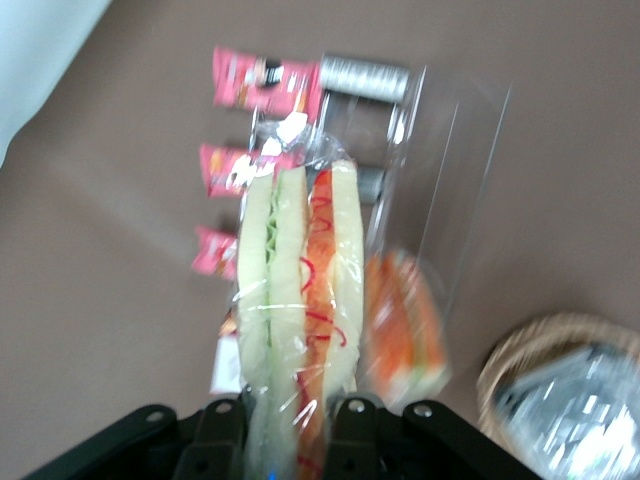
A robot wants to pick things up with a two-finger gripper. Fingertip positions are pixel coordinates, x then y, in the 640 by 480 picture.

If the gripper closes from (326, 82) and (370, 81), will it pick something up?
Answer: No

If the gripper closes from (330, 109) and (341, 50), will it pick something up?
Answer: Yes

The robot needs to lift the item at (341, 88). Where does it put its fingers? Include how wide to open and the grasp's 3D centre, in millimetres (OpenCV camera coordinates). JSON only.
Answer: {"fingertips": [[357, 112], [367, 55]], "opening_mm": 50, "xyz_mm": [34, -142, 350]}

